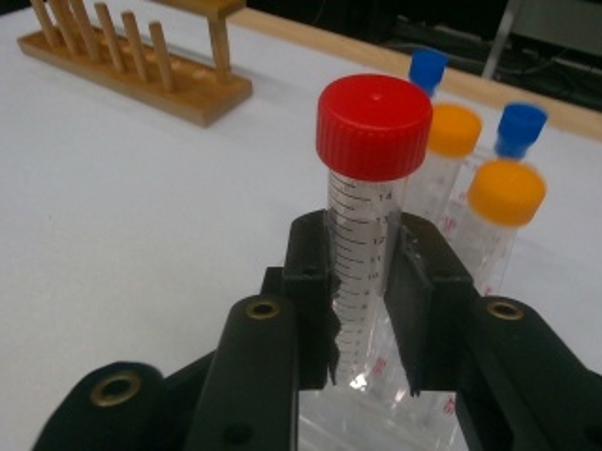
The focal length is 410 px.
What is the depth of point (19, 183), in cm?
28.4
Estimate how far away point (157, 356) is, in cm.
20.5
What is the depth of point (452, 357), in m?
0.079
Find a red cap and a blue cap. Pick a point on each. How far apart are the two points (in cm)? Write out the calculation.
Red cap: at (373, 109), depth ≈ 6.1 cm
Blue cap: at (523, 119), depth ≈ 15.5 cm
Offset across the image ≈ 7.4 cm
Depth offset = 15.5 - 6.1 = 9.4 cm
Straight-line distance = sqrt(offset across the image^2 + depth offset^2) = sqrt(7.4^2 + 9.4^2) = 12.0 cm
